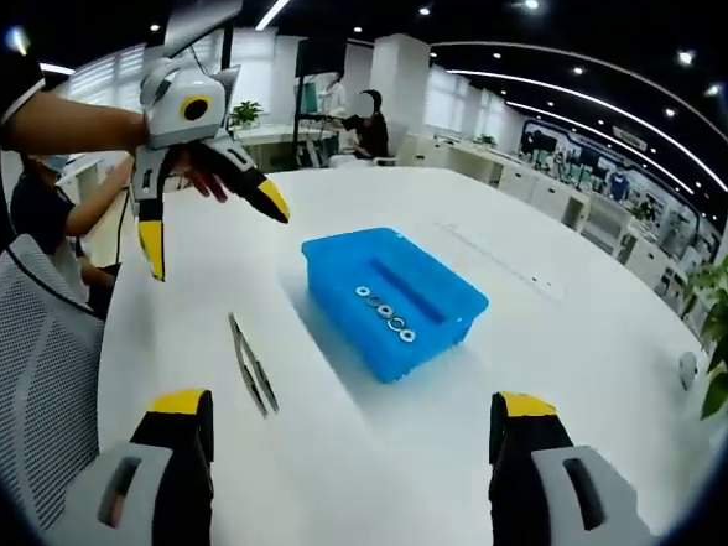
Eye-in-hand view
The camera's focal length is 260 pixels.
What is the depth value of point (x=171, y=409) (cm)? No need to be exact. 7 centimetres
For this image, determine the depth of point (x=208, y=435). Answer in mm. 74 millimetres
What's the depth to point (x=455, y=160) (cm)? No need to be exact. 282 centimetres
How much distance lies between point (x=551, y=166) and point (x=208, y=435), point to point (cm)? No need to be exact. 475 centimetres
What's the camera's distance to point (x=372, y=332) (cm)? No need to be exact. 19 centimetres
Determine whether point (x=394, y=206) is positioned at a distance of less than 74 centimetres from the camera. Yes
